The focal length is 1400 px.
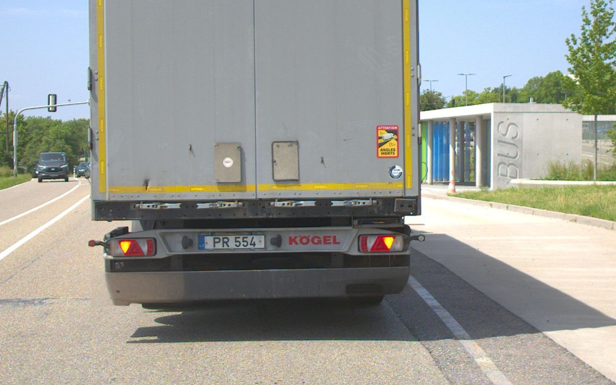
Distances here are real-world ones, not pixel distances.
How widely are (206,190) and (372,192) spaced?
4.09 ft

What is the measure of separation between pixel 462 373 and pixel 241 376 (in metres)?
1.54

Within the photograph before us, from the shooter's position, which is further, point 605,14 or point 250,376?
point 605,14

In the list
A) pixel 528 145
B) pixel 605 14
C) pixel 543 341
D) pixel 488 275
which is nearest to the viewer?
pixel 543 341

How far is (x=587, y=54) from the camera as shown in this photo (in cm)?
4307

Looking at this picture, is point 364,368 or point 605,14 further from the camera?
point 605,14

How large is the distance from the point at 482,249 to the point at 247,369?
12046 mm

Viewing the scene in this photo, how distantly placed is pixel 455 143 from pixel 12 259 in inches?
1980

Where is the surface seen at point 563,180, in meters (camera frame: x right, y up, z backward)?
(7.85, 0.36, -42.98)

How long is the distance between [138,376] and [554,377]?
2.81 metres

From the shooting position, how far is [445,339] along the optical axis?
37.0 feet

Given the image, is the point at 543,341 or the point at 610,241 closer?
the point at 543,341

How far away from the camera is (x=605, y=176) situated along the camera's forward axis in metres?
42.9

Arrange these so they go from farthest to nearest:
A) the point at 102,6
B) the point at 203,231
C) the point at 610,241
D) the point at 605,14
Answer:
1. the point at 605,14
2. the point at 610,241
3. the point at 203,231
4. the point at 102,6

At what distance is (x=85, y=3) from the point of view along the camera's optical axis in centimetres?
1033

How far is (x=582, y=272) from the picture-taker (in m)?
17.5

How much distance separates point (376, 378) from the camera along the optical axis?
938 cm

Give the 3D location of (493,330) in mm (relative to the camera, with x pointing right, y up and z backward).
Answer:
(1556, -1154, -11754)

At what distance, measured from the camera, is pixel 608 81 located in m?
42.7

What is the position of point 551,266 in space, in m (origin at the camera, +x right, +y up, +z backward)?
(3.18, -0.96, -18.23)

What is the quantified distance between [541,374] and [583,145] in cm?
4106

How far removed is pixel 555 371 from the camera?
31.9 feet

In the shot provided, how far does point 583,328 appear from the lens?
39.4 ft
